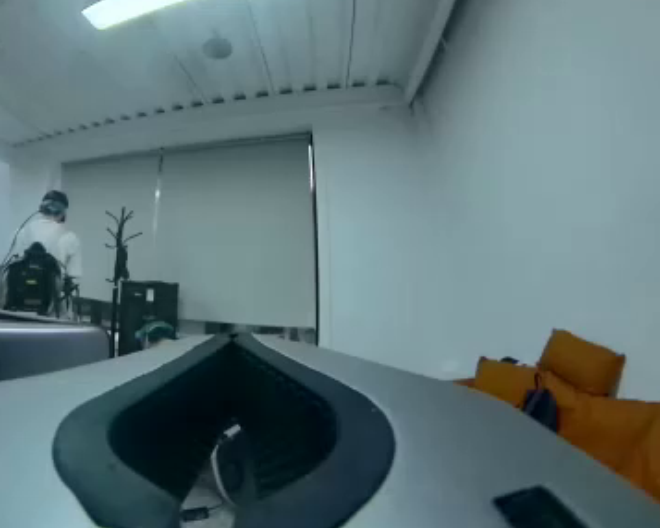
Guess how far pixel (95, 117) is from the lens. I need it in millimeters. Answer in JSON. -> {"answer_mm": 2101}
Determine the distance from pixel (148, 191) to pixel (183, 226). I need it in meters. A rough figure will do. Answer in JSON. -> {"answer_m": 0.63}
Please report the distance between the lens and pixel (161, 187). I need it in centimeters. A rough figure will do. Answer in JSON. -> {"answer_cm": 255}
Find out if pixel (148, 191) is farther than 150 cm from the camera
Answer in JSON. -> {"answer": true}
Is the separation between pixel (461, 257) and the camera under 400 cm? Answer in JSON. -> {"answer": true}
